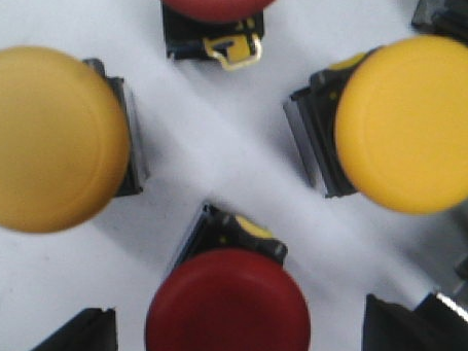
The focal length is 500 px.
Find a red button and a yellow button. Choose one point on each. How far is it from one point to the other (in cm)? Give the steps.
Red button: at (228, 329), depth: about 11.4 cm
Yellow button: at (34, 132), depth: about 10.5 cm
Gap across the image: about 5.9 cm
Depth gap = 11.4 - 10.5 = 0.9 cm
Straight-line distance = sqrt(gap across the image^2 + depth gap^2) = sqrt(5.9^2 + 0.9^2) = 6.0 cm
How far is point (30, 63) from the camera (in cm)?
10.4
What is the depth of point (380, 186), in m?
0.113
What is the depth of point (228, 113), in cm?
18.2
